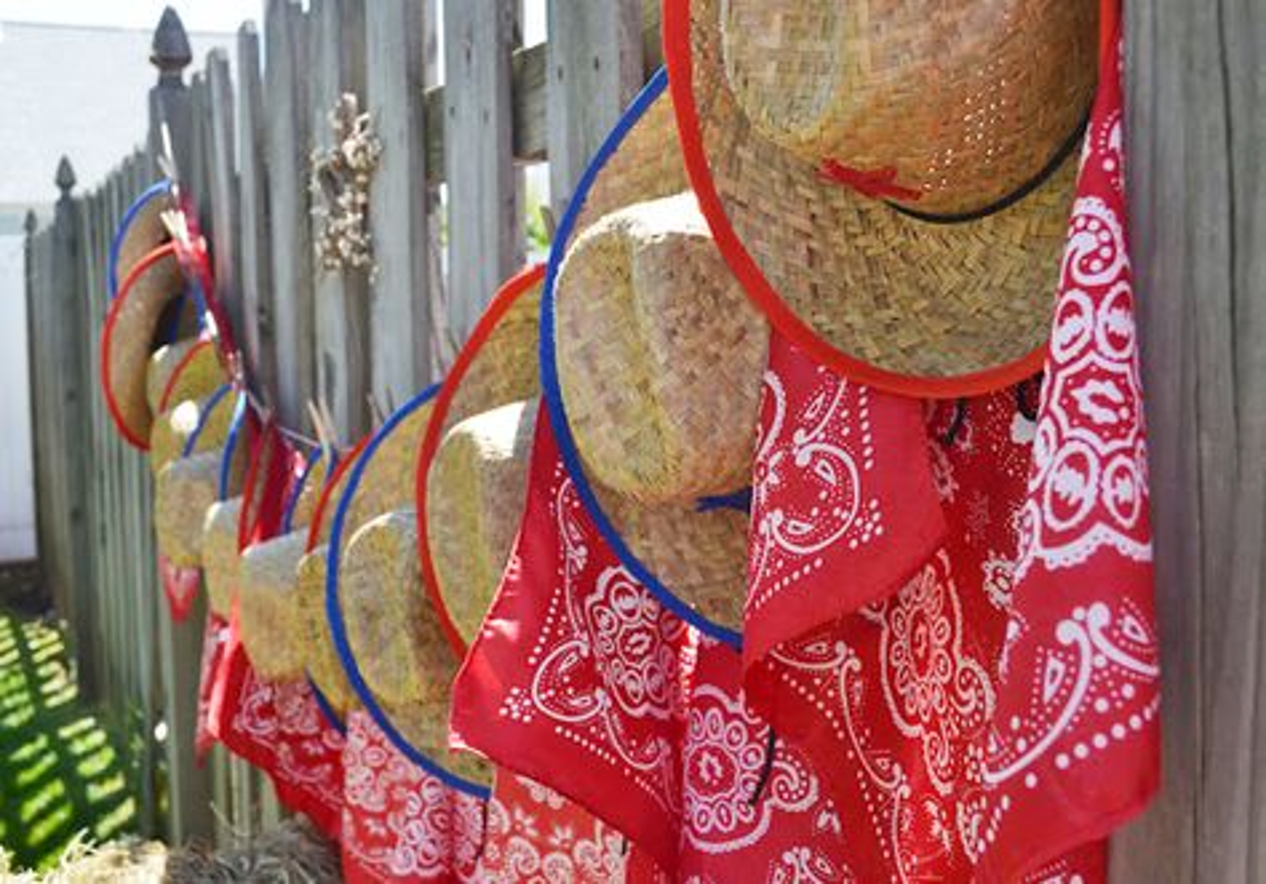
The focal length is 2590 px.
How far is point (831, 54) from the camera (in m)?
1.585
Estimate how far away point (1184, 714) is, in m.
1.531
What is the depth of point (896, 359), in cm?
164.3
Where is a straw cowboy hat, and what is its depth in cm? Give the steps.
Pixel: (655, 372)
Edge pixels: (634, 105), (703, 628)
Size in the image = √((703 − 634)² + (628 − 105)²) = 528 px
Real size ≈ 36.1 cm
Depth = focal length × real size / size in the image = 2590 × 36.1 / 528 = 177.1 cm
